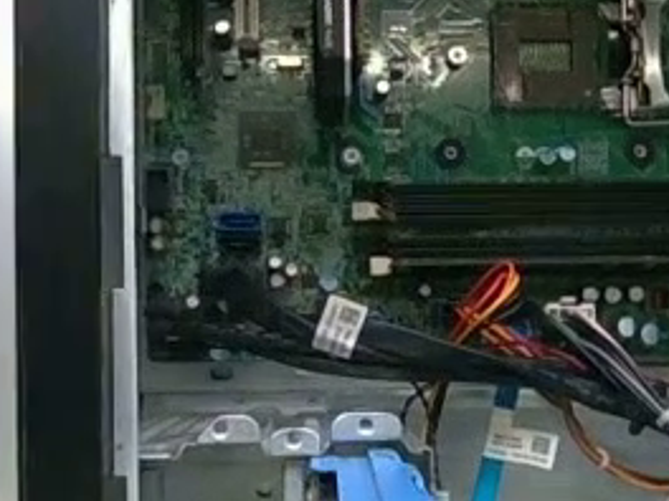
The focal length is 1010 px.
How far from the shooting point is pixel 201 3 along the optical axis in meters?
0.395

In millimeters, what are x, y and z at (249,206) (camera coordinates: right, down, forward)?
(-33, -17, 392)

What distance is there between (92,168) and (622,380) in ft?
0.628

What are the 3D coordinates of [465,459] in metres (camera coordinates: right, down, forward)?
(0.052, 0.084, 0.400)

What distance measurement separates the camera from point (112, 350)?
0.237 meters

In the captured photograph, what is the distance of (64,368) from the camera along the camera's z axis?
0.231m

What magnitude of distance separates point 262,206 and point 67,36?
0.531 feet

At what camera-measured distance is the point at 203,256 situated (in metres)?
0.387

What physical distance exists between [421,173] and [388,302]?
5.2 cm

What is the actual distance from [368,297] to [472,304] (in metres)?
0.065

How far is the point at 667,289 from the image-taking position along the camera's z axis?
0.390 metres

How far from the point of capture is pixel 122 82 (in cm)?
24.4

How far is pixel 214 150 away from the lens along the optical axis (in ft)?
1.291

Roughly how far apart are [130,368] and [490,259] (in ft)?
0.587

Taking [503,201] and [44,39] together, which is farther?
[503,201]

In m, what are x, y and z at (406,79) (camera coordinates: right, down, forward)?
(0.028, -0.066, 0.400)

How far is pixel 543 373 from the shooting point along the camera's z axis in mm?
329

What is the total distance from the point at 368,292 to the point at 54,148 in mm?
177

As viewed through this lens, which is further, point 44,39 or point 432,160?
point 432,160

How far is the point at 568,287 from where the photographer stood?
0.390m
